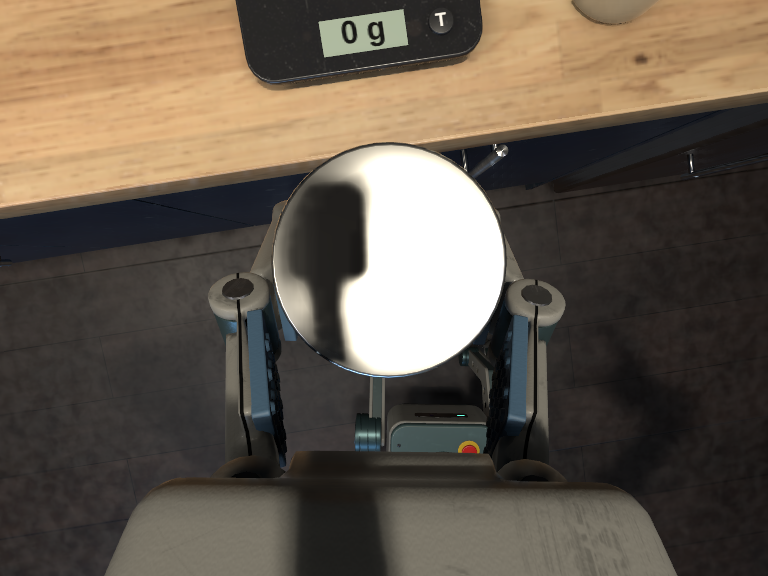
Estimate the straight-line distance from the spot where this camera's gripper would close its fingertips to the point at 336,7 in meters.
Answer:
0.233

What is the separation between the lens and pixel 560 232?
1224 millimetres

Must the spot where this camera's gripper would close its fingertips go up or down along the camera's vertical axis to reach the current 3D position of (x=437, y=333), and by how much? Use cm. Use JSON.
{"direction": "down", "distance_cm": 2.3}

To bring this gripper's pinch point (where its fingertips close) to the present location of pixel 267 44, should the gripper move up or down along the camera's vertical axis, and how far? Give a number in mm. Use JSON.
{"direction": "up", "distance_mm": 158}

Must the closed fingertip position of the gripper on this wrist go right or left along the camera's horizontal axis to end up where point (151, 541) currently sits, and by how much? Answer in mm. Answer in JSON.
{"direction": "left", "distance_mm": 29}

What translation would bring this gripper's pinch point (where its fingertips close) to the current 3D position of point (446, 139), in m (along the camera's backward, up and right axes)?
(-0.168, 0.102, 0.047)

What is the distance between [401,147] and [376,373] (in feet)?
0.175

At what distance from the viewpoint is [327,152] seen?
30.2cm

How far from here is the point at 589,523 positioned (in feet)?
0.166

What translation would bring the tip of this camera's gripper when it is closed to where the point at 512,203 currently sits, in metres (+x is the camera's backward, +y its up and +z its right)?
(-1.077, 0.247, 0.394)

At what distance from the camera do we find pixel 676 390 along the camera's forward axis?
1280 millimetres

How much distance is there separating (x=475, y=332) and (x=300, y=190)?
0.053m

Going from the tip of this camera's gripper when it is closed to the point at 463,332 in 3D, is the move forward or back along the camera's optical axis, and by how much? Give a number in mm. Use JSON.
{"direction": "back", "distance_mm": 41}

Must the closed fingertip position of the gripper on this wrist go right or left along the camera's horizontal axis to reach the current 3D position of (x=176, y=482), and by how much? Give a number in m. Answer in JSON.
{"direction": "left", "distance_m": 0.029}

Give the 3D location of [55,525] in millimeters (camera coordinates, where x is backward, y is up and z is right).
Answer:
(-1269, -763, -1056)

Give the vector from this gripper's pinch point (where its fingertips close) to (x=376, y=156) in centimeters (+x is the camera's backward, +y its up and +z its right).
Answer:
(4.5, 1.8, -0.2)

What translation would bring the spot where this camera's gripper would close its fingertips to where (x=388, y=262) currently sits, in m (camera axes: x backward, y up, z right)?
(0.043, -0.006, 0.000)

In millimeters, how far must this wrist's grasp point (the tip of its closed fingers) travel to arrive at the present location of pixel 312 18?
231

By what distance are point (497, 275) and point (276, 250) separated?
52mm

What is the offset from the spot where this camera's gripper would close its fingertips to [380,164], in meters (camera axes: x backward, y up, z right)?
(0.045, 0.016, -0.002)
